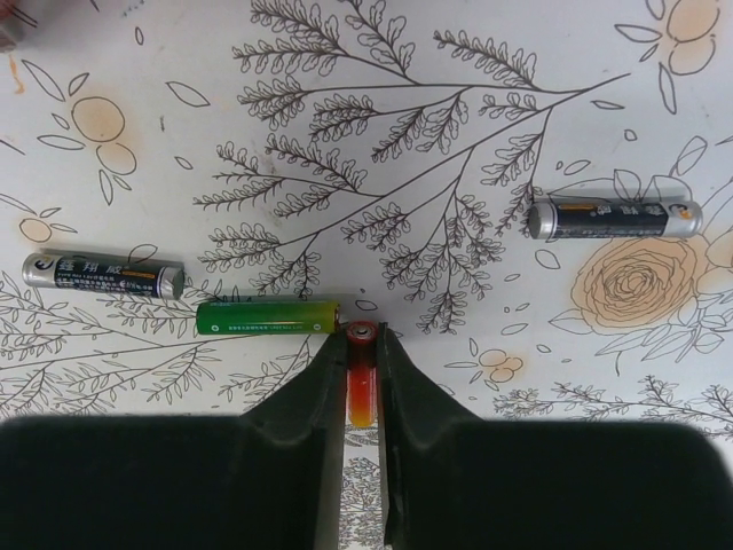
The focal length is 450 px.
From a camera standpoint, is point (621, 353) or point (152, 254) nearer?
point (152, 254)

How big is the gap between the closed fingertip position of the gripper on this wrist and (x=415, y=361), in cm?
2.2

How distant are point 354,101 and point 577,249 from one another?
0.252 feet

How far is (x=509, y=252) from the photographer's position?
13.2 cm

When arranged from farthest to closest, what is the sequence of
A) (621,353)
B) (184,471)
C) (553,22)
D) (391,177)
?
(621,353) → (391,177) → (553,22) → (184,471)

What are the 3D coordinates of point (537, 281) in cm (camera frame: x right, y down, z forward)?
(5.3, 0.0, 13.8)

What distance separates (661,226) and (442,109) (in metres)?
0.064

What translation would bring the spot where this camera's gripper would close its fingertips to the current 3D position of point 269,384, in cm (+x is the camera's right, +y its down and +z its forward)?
(-3.4, 1.9, 1.6)

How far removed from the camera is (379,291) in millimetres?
140

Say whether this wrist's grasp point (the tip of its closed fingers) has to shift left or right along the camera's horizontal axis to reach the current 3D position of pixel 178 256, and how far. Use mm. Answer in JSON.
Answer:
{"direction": "left", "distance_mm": 54}

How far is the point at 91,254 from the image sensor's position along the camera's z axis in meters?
0.132

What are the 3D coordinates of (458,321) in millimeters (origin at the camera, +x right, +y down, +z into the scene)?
(30, 14, 148)

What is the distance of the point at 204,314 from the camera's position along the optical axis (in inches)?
5.35

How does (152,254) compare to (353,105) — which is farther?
(152,254)

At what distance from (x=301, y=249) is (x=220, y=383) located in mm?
67

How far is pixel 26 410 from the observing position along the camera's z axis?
6.84 inches

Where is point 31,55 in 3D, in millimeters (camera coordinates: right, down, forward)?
(-76, -51, 101)

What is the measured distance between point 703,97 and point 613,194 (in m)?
0.029

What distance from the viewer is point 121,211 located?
12.4cm

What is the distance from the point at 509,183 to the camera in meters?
0.120

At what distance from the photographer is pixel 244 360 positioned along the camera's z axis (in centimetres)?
15.8

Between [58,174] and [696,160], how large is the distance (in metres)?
0.168

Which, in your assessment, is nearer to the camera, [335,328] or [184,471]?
[184,471]

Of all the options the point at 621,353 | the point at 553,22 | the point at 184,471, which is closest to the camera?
the point at 184,471

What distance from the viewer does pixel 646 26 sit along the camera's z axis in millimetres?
98

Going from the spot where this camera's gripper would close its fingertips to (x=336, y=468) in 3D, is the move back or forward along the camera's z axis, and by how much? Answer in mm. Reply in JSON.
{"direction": "back", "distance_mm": 51}

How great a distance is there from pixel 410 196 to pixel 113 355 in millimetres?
117
